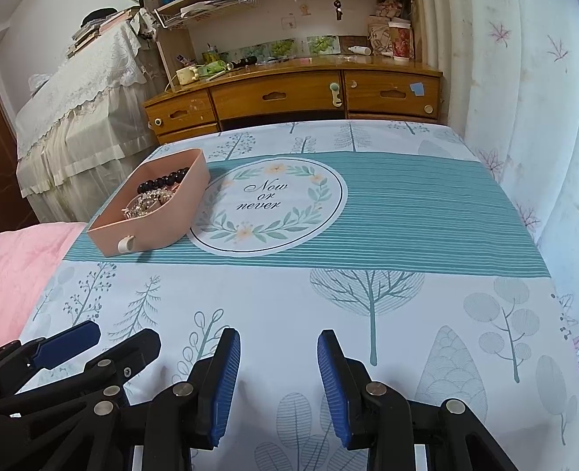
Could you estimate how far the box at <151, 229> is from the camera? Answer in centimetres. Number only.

27.9

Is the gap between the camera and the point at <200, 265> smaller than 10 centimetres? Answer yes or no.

No

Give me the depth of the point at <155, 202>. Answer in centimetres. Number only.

32.6

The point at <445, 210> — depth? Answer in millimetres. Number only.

274

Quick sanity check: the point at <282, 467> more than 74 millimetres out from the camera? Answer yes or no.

Yes

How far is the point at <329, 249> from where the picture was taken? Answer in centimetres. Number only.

25.4

